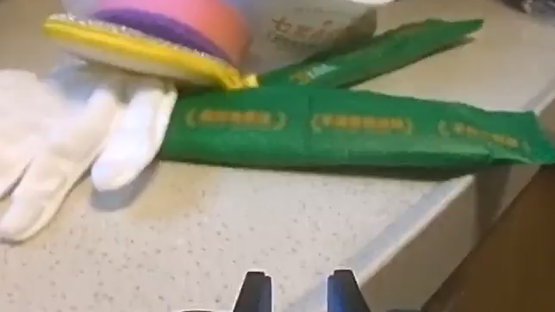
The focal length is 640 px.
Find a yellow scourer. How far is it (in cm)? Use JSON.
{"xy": [136, 51], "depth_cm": 28.4}
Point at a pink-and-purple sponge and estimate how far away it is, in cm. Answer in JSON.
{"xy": [167, 9], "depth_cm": 34.6}
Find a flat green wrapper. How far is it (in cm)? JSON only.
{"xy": [357, 133], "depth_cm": 28.8}
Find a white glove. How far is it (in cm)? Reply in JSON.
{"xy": [24, 148], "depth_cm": 26.1}
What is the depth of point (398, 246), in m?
0.234
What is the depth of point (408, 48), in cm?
44.2
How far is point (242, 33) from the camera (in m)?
0.369
